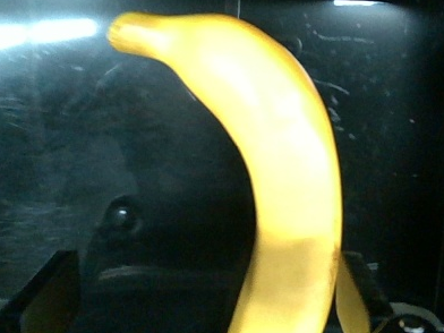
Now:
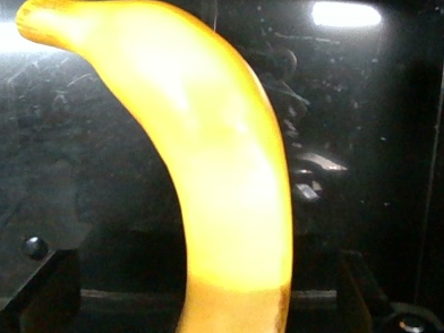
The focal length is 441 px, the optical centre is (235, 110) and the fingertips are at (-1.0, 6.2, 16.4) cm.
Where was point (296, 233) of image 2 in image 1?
[343, 200]
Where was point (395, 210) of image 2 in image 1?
[423, 183]
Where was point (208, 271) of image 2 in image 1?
[275, 230]
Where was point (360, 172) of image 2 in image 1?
[393, 150]
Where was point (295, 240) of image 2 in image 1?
[343, 204]
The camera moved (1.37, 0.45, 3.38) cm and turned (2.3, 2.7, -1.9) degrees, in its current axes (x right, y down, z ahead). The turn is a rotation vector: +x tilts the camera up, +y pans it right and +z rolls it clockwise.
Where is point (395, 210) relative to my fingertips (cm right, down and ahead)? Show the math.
In image 1: (423, 183)
Lens distortion: small
Without the rotation = (423, 183) rotated by (-2.3, -2.7, 1.9) degrees = (397, 206)
Disparity in y = 206 - 210 = -4 px, too small to triangulate
Depth ≈ 16.7 cm
Right of the camera = (x - centre x) * depth / focal length = (395 - 235) * 16.7 / 441 = 6.1 cm
Down from the camera = (y - centre y) * depth / focal length = (210 - 110) * 16.7 / 441 = 3.8 cm
From the fingertips = (right, down, depth) - fingertips = (6.1, 3.8, 16.7) - (-1.0, 6.2, 16.4) = (7.1, -2.4, 0.3) cm
Between the fingers? no
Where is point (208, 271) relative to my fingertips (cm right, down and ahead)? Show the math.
In image 1: (275, 230)
Lens distortion: small
Without the rotation = (275, 230) rotated by (-2.3, -2.7, 1.9) degrees = (250, 250)
Disparity in x = 250 - 208 = 42 px
Pixels from centre = 250 - 235 = 15 px
Depth = (focal length * move right - pixels from centre * move ahead) / disparity = (441 * 1.37 - 15 * 3.38) / 42 = (604.17 - 50.7) / 42 = 553.47 / 42 = 13.2 cm
Right of the camera = (x - centre x) * depth / focal length = (208 - 235) * 13.2 / 441 = -0.8 cm
Down from the camera = (y - centre y) * depth / focal length = (271 - 110) * 13.2 / 441 = 4.8 cm
From the fingertips = (right, down, depth) - fingertips = (-0.8, 4.8, 13.2) - (-1.0, 6.2, 16.4) = (0.2, -1.4, -3.2) cm
Between the fingers? maybe
